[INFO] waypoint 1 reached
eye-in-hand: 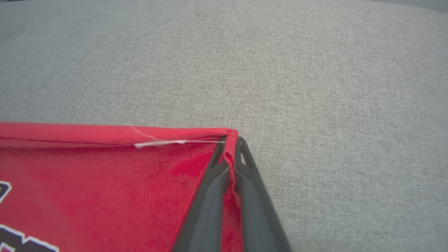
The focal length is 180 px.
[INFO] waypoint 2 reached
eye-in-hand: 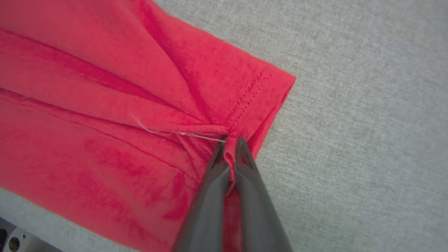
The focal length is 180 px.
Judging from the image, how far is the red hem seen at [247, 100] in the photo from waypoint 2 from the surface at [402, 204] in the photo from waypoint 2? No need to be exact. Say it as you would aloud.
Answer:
twelve centimetres
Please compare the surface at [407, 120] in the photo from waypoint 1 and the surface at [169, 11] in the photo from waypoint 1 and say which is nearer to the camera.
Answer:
the surface at [407, 120] in the photo from waypoint 1
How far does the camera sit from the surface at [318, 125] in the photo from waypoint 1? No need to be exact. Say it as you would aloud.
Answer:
fifteen centimetres
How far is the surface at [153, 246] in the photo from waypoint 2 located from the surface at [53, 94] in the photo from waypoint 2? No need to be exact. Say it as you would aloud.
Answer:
eleven centimetres
